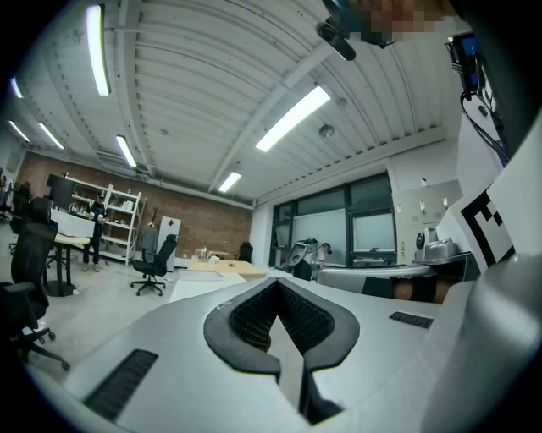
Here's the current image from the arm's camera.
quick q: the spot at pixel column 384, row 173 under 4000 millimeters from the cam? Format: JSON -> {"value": true}
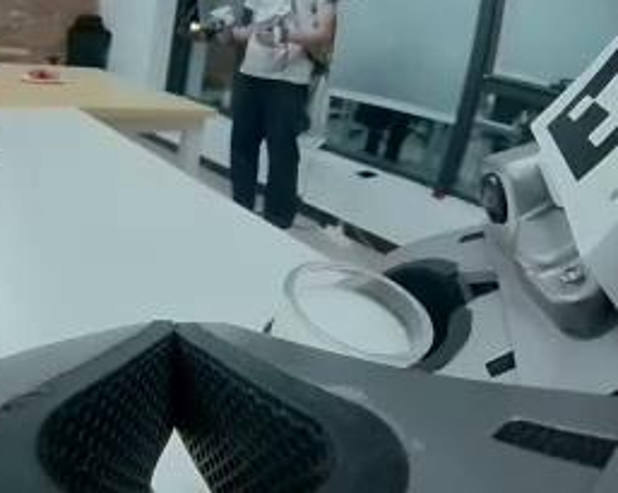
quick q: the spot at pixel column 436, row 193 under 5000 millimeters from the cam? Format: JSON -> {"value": true}
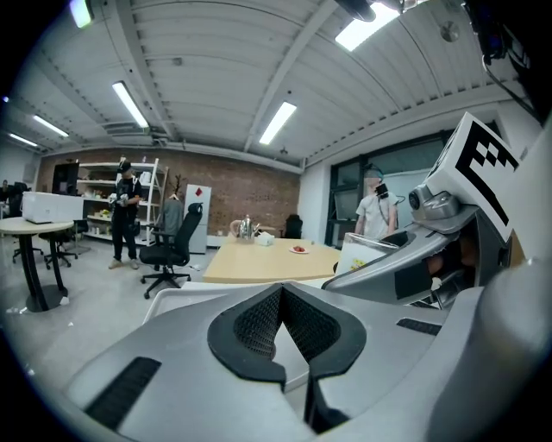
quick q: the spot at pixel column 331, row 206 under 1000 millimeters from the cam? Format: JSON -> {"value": false}
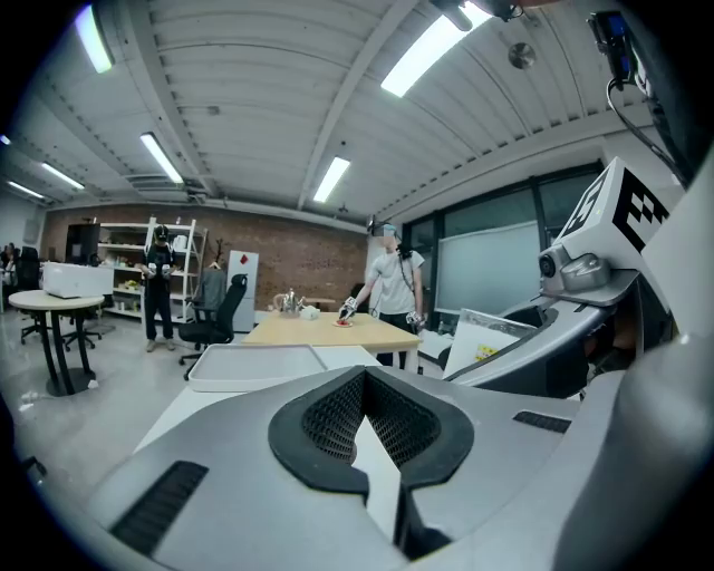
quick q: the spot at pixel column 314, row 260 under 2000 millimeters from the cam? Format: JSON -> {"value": false}
